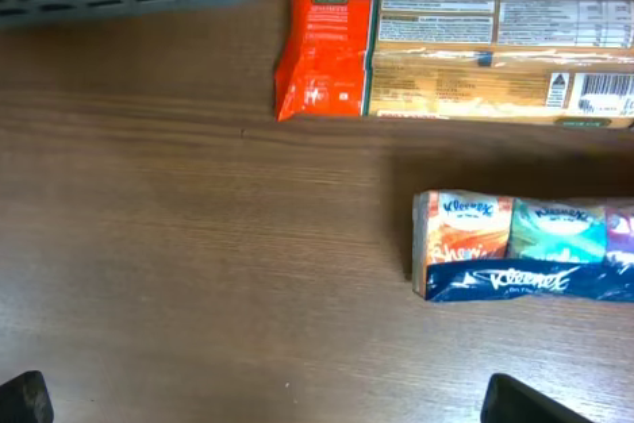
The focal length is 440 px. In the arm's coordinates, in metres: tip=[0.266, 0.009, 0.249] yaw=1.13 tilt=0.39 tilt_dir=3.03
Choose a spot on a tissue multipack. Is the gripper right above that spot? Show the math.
Tissue multipack: at (554, 249)
Where the gripper would land: (312, 259)
Gap right in the picture: about 0.148 m
Gap up in the picture: about 0.017 m
Picture right, in the arm's axes = (cos(yaw), sin(yaw)) = (cos(1.13), sin(1.13)) = (0.427, 0.904)
Picture up, in the arm's axes = (-sin(yaw), cos(yaw)) = (-0.904, 0.427)
Move = gap right * picture right + gap up * picture up = 0.148 * (0.427, 0.904) + 0.017 * (-0.904, 0.427) = (0.048, 0.141) m
Target = tip + move = (0.266, 0.009) + (0.048, 0.141) = (0.314, 0.150) m
Distance to move = sqrt(0.048^2 + 0.141^2) = 0.149 m
Lined up (within 0.02 m)? 0.149 >= 0.02, so no
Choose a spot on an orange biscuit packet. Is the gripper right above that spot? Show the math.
Orange biscuit packet: at (475, 53)
Where the gripper would land: (312, 259)
Gap right in the picture: about 0.110 m
Gap up in the picture: about 0.147 m
Picture right, in the arm's axes = (cos(yaw), sin(yaw)) = (cos(1.13), sin(1.13)) = (0.427, 0.904)
Picture up, in the arm's axes = (-sin(yaw), cos(yaw)) = (-0.904, 0.427)
Move = gap right * picture right + gap up * picture up = 0.110 * (0.427, 0.904) + 0.147 * (-0.904, 0.427) = (-0.086, 0.162) m
Target = tip + move = (0.266, 0.009) + (-0.086, 0.162) = (0.180, 0.171) m
Distance to move = sqrt((-0.086)^2 + 0.162^2) = 0.183 m
Lined up (within 0.02 m)? 0.183 >= 0.02, so no
